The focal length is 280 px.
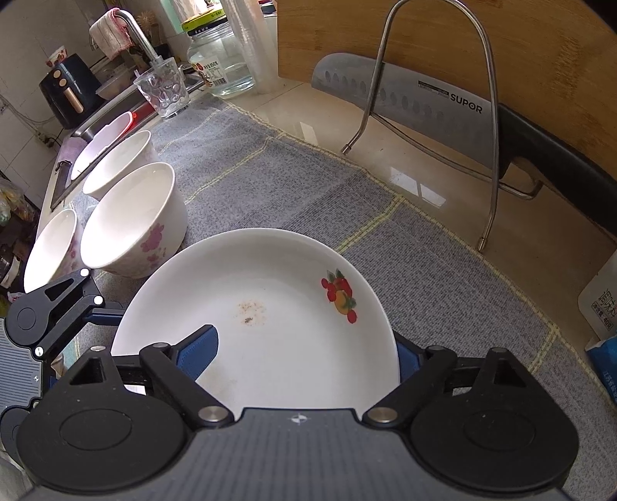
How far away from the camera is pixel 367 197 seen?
212mm

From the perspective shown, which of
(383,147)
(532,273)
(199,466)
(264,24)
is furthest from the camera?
(264,24)

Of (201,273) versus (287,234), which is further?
(201,273)

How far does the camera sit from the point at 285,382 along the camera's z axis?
153mm

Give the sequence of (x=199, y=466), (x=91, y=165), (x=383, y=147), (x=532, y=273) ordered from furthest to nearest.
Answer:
1. (x=91, y=165)
2. (x=383, y=147)
3. (x=532, y=273)
4. (x=199, y=466)

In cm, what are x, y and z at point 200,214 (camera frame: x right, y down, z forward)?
(-9.0, -4.6, 25.5)

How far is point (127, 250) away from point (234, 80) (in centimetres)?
33.4

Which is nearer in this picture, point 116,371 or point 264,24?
point 116,371

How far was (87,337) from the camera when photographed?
21.8cm

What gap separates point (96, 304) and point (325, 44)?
273 mm

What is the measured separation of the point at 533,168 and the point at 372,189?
0.124m

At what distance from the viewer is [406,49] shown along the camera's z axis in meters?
0.141

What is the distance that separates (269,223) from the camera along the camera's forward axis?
223 mm

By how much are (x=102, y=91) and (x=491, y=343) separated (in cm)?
129.8

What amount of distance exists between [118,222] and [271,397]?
218 millimetres

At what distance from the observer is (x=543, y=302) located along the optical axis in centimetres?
13.4

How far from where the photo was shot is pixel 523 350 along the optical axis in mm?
125

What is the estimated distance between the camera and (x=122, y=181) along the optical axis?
23.6cm

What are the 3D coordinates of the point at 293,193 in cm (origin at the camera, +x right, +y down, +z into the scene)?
(-0.4, -5.8, 23.4)

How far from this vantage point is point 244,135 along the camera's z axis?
0.301 meters

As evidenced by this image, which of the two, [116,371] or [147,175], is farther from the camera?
[147,175]

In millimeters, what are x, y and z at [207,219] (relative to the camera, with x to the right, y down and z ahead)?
(-81, -40, 248)

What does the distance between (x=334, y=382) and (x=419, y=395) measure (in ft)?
0.291
